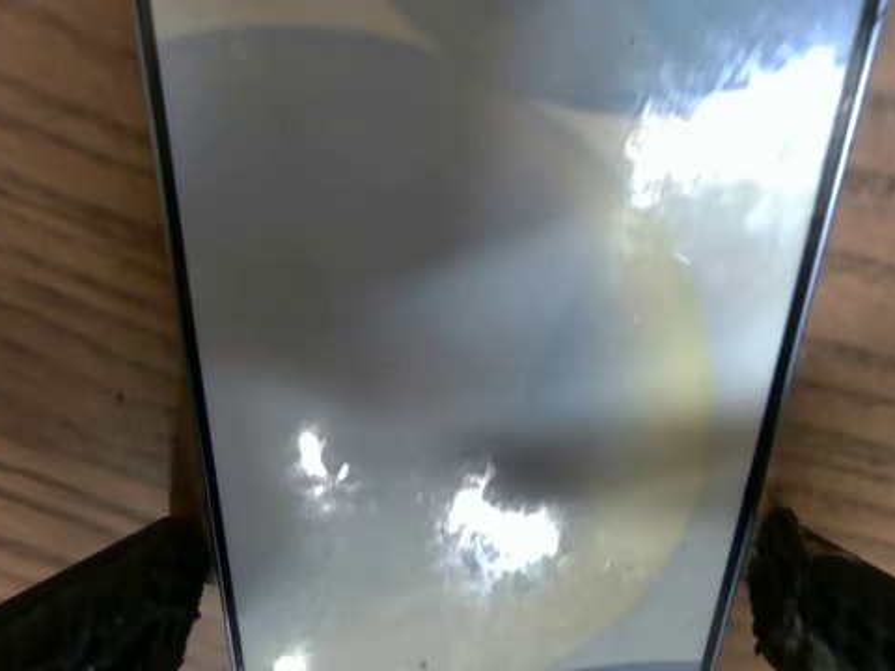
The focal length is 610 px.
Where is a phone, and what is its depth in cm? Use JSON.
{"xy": [498, 189], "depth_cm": 7.1}
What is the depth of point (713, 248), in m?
0.07
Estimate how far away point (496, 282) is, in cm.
7.6
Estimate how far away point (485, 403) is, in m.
0.08
